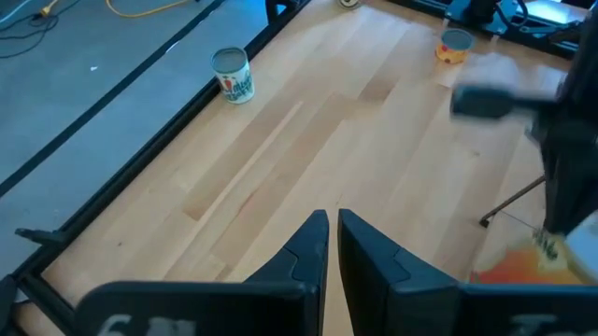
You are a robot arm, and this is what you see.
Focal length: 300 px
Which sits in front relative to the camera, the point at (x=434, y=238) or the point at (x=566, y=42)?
Measured from the camera, the closer of the point at (x=434, y=238) and the point at (x=566, y=42) is the point at (x=434, y=238).
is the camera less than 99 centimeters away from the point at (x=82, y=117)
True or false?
False.
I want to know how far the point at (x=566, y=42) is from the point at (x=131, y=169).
A straight line from the point at (x=566, y=42) to the point at (x=131, y=169) would be 87.1 centimeters long.
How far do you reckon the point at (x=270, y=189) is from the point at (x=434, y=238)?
Straight-line distance, the point at (x=270, y=189) to the point at (x=434, y=238): 26.3 centimeters.
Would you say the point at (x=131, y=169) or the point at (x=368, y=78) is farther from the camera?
Between the point at (x=131, y=169) and the point at (x=368, y=78), the one lying at greater depth is the point at (x=368, y=78).
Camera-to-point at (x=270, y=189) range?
Seen from the camera, the point at (x=270, y=189) lies at a depth of 49.6 centimeters.
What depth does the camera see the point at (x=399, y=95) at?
Relative to the camera, the point at (x=399, y=95) sits at a depth of 58.0 centimeters.
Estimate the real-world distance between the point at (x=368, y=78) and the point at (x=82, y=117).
As the crow flies, the point at (x=368, y=78) to the point at (x=82, y=117) is 178.1 centimeters.
